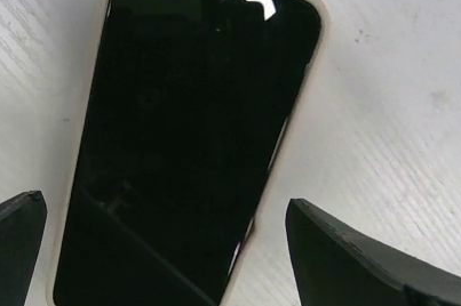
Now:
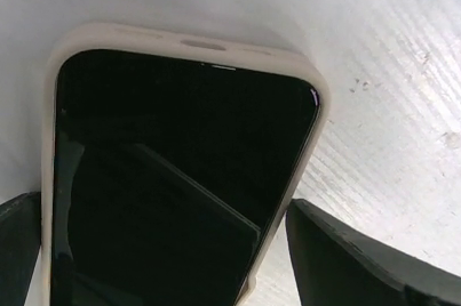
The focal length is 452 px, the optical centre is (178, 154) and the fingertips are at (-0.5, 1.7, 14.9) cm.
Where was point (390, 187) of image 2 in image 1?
[386, 146]
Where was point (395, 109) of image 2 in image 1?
[390, 63]
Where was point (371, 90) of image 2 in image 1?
[371, 43]
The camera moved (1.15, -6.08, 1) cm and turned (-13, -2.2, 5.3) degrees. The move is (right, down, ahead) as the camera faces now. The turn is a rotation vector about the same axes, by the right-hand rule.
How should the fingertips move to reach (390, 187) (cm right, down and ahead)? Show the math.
In image 1: (386, 146)
Lens distortion: small
With the camera's turn undone = (386, 146) rotated by (13, 2.2, -5.3) degrees = (409, 19)
Disparity in y = 19 - 187 = -168 px
Pixels from centre = 19 - 154 = -135 px
Depth = (focal length * move down - pixels from centre * move ahead) / disparity = (452 * (-6.08) - (-135) * 1) / (-168) = (-2748.16 - (-135)) / (-168) = -2613.16 / (-168) = 15.6 cm
Right of the camera = (x - centre x) * depth / focal length = (390 - 178) * 15.6 / 452 = 7.3 cm
Down from the camera = (y - centre y) * depth / focal length = (187 - 154) * 15.6 / 452 = 1.1 cm
Offset = (right, down, depth) - fingertips = (7.3, 1.1, 15.6) - (-0.5, 1.7, 14.9) = (7.8, -0.6, 0.7) cm
Between the fingers? no
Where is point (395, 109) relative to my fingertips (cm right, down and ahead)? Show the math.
In image 1: (390, 63)
Lens distortion: small
With the camera's turn undone = (390, 63) rotated by (13, 2.2, -5.3) degrees = (415, -77)
Disparity in y = -77 - 109 = -186 px
Pixels from centre = -77 - 154 = -231 px
Depth = (focal length * move down - pixels from centre * move ahead) / disparity = (452 * (-6.08) - (-231) * 1) / (-186) = (-2748.16 - (-231)) / (-186) = -2517.16 / (-186) = 13.5 cm
Right of the camera = (x - centre x) * depth / focal length = (395 - 178) * 13.5 / 452 = 6.5 cm
Down from the camera = (y - centre y) * depth / focal length = (109 - 154) * 13.5 / 452 = -1.3 cm
Offset = (right, down, depth) - fingertips = (6.5, -1.3, 13.5) - (-0.5, 1.7, 14.9) = (7.0, -3.0, -1.4) cm
Between the fingers? no
